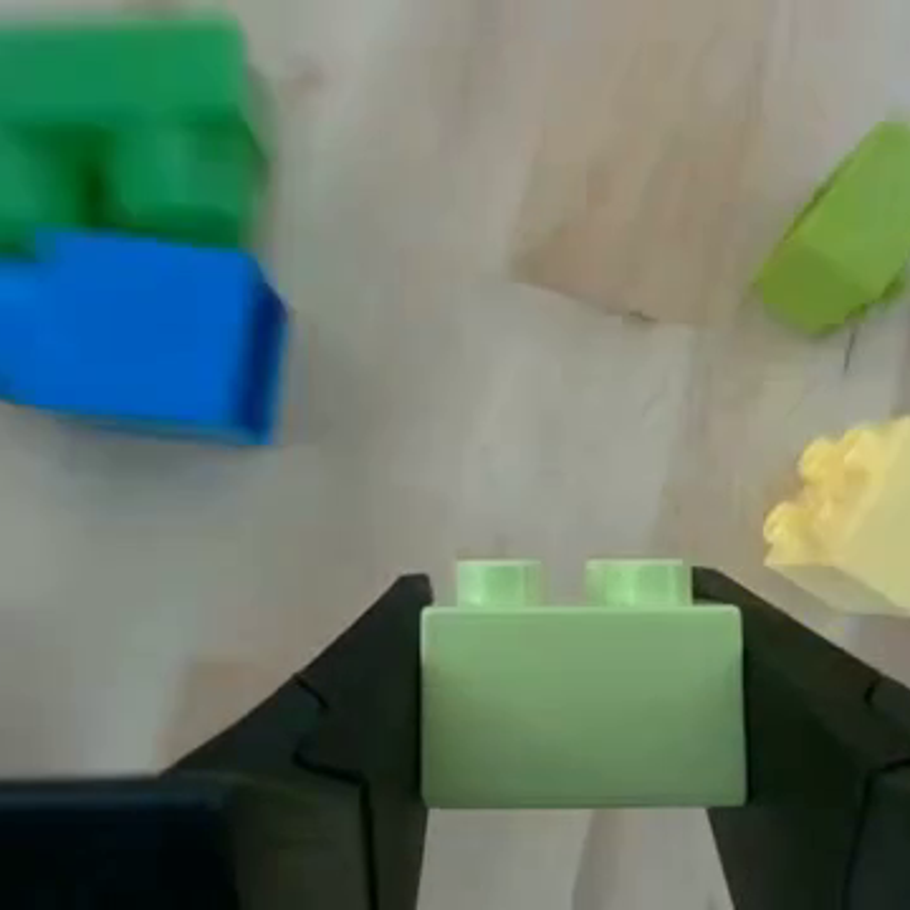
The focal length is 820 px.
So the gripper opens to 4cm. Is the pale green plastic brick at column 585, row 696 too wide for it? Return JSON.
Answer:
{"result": false}
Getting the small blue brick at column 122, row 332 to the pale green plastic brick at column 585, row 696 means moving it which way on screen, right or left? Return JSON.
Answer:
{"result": "right"}
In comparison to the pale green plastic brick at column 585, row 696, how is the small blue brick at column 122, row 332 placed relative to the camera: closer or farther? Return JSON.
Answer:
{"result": "farther"}
